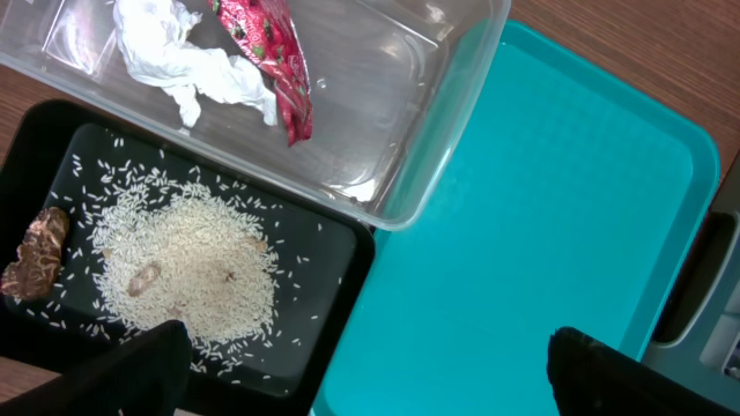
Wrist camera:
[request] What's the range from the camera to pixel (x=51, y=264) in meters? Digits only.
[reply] 0.285
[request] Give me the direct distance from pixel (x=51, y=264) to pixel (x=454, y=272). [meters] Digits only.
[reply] 0.333
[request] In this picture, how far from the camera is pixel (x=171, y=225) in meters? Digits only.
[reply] 0.310
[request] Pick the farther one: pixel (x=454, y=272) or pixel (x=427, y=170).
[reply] pixel (x=454, y=272)
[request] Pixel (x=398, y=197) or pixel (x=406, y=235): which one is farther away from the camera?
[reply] pixel (x=406, y=235)
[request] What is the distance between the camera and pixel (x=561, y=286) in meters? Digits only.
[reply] 0.375
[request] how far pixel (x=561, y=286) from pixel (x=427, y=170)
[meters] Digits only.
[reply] 0.223
